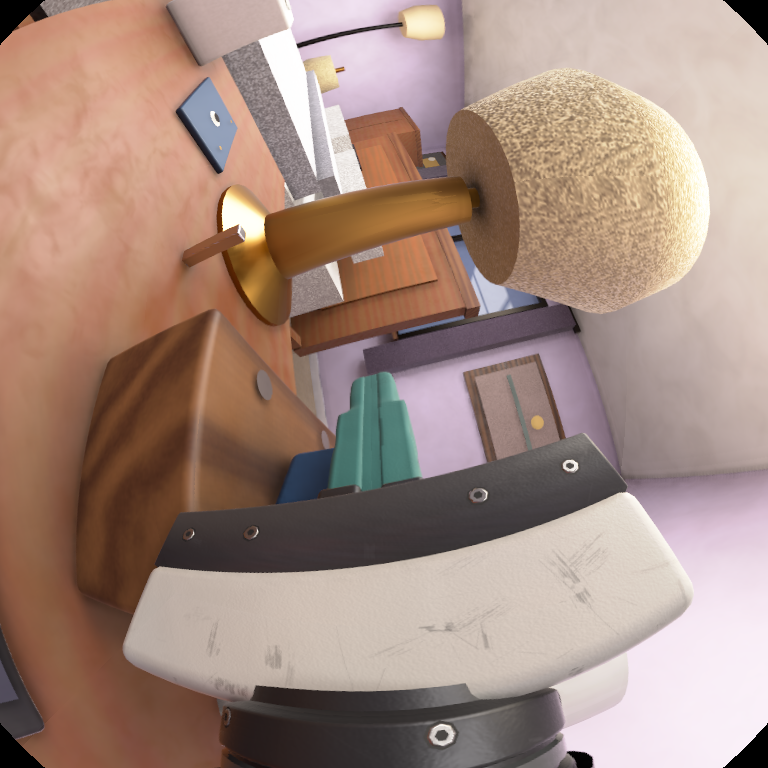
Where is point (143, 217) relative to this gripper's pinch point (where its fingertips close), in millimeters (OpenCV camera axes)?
(-183, -133, 11)

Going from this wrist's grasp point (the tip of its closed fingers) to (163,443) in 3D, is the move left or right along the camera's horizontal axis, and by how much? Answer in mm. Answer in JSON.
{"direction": "left", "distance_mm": 76}

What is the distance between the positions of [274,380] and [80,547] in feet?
0.458

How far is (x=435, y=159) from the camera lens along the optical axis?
3.494 meters

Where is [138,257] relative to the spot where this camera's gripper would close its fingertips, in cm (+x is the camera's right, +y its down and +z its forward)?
(-17.4, -9.6, 0.8)

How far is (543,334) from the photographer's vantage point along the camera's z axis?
102.29 inches

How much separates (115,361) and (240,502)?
0.359ft

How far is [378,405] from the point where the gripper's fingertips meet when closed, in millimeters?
33

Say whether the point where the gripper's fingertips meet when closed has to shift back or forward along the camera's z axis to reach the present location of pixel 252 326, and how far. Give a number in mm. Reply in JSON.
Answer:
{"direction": "forward", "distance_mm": 189}

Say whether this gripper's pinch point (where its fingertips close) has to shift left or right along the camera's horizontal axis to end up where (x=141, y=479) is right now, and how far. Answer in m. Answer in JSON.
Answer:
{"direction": "left", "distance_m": 0.085}

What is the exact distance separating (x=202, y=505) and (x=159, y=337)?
8.8cm

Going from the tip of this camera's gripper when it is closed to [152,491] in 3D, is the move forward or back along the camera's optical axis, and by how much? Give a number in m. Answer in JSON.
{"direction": "back", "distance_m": 0.071}

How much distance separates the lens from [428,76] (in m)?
2.502

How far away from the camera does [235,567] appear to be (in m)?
0.052

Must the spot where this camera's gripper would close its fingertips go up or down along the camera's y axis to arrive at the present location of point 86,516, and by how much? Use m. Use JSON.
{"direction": "down", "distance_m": 0.054}

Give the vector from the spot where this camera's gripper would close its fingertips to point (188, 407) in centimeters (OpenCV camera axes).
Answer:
(-6.6, 0.4, -5.7)

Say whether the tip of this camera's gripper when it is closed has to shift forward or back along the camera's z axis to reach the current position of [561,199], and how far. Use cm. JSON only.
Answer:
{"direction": "forward", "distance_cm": 8.6}

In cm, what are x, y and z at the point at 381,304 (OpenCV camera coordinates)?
(-1.4, -43.9, 166.9)

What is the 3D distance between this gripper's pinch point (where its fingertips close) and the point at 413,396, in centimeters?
257.3

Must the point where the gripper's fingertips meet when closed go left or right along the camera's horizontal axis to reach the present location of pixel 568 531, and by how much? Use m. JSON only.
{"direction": "right", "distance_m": 0.035}
